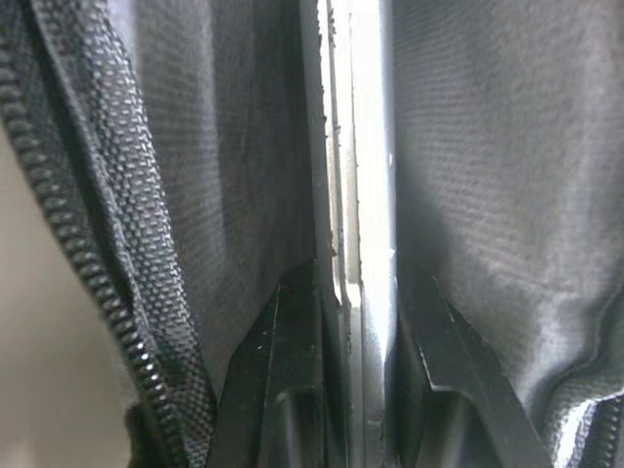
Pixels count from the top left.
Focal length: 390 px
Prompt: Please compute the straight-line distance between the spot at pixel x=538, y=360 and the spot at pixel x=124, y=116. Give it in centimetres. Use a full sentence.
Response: Going straight from the spot at pixel x=538, y=360 to the spot at pixel x=124, y=116 covers 7.8 centimetres.

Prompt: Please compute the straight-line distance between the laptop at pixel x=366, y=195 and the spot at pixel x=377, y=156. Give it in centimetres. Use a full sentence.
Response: Going straight from the laptop at pixel x=366, y=195 to the spot at pixel x=377, y=156 covers 0.7 centimetres.

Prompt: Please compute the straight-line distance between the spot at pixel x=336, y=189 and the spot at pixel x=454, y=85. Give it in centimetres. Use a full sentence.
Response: Going straight from the spot at pixel x=336, y=189 to the spot at pixel x=454, y=85 covers 3.5 centimetres.

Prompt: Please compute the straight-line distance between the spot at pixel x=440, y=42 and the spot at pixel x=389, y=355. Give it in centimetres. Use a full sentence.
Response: Going straight from the spot at pixel x=440, y=42 to the spot at pixel x=389, y=355 covers 6.1 centimetres.

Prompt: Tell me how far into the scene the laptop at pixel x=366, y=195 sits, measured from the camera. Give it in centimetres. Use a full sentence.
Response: The estimated depth of the laptop at pixel x=366, y=195 from the camera is 6.2 centimetres.

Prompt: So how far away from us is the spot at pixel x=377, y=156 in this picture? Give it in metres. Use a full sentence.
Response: The spot at pixel x=377, y=156 sits 0.062 metres from the camera.

